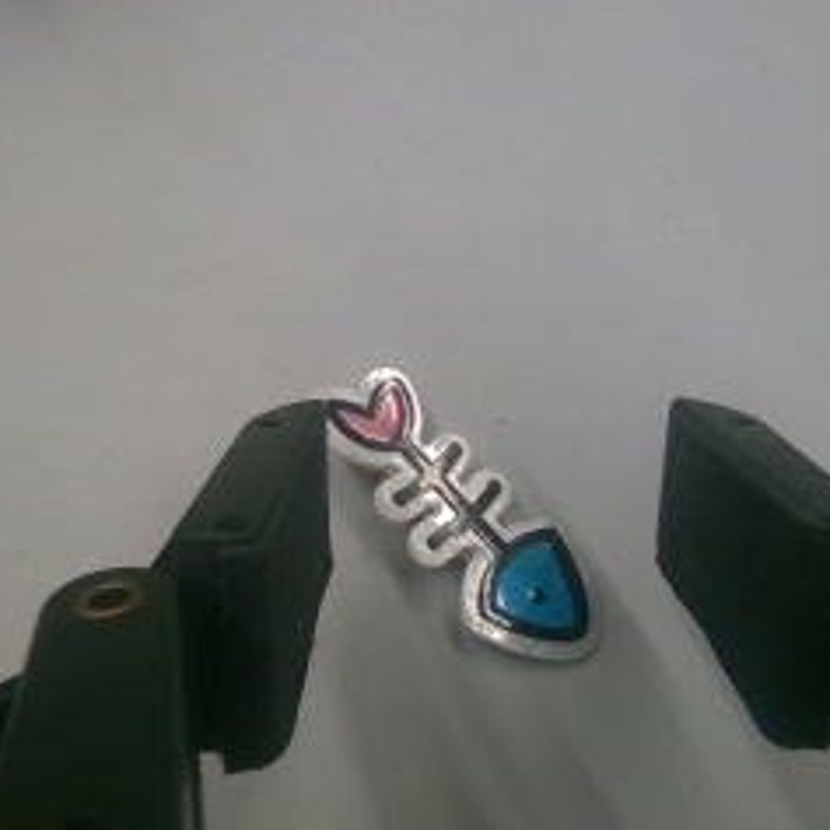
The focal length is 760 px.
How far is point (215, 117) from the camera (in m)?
0.180
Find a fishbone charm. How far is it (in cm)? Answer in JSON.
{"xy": [457, 509], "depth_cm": 12.5}
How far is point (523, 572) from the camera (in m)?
0.118
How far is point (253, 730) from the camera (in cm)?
6.8
